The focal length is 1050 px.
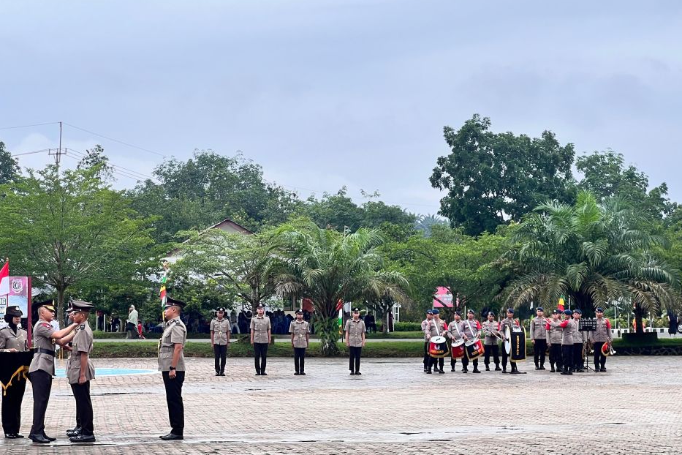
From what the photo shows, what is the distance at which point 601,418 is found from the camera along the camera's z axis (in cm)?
1596

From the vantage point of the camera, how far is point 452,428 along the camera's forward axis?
14537mm

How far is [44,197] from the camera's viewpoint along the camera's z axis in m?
40.3

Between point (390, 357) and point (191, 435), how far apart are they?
2365cm

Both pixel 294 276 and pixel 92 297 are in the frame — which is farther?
pixel 92 297

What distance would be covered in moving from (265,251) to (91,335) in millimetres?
24979

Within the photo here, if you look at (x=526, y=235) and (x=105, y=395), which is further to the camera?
(x=526, y=235)

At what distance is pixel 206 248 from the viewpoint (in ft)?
147

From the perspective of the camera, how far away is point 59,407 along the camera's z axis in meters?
17.9

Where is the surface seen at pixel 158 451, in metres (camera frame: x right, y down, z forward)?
(-2.09, 2.57, 12.09)

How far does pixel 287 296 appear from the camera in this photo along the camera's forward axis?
36.1m

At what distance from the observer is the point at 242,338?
128ft

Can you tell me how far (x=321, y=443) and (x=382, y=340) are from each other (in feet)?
102

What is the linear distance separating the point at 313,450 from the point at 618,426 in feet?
16.2

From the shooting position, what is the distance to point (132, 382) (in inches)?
945

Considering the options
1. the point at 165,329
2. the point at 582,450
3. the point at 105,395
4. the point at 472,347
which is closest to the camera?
the point at 582,450

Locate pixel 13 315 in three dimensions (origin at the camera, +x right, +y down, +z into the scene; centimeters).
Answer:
(-440, 118, 1413)

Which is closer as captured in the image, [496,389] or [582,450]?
[582,450]

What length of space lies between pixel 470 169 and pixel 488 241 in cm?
2561

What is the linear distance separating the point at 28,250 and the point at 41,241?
2.19 ft

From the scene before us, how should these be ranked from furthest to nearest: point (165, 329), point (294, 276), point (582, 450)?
point (294, 276) → point (165, 329) → point (582, 450)

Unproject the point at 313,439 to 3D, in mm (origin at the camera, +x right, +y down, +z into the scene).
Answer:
(-346, 2635, 13159)

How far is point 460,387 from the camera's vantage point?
23.1 m
